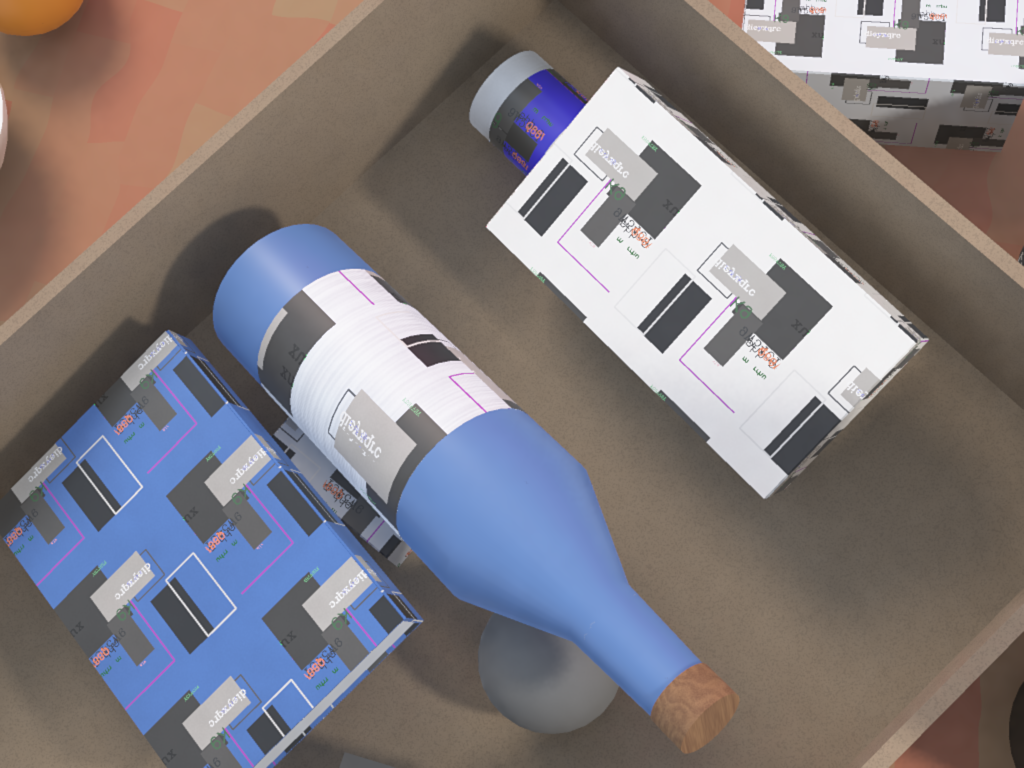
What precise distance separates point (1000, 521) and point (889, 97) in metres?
0.209

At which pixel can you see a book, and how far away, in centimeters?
[201, 567], 67.4 centimeters

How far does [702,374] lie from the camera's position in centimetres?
67.2

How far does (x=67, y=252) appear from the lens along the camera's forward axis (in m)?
0.814

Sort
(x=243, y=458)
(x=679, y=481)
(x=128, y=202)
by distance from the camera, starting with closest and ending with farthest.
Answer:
(x=243, y=458) < (x=679, y=481) < (x=128, y=202)

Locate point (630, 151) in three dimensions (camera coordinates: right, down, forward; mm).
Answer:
(54, -106, 680)

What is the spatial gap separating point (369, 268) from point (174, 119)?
19.9 centimetres

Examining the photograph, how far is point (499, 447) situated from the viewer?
0.607 meters

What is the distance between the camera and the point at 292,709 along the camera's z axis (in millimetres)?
647

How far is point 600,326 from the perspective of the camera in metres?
0.689

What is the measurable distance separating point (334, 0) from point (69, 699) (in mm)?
401

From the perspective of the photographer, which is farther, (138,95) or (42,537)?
(138,95)

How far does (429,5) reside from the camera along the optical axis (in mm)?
726

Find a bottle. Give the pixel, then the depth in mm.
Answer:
[453,465], 605 mm

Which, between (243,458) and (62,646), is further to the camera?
(62,646)

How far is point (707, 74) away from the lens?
71.9 centimetres

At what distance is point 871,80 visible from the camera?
70.5 cm

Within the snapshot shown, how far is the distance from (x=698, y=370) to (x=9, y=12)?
42.7 centimetres

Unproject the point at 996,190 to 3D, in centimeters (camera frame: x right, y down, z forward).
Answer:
(24.5, -9.8, 75.4)
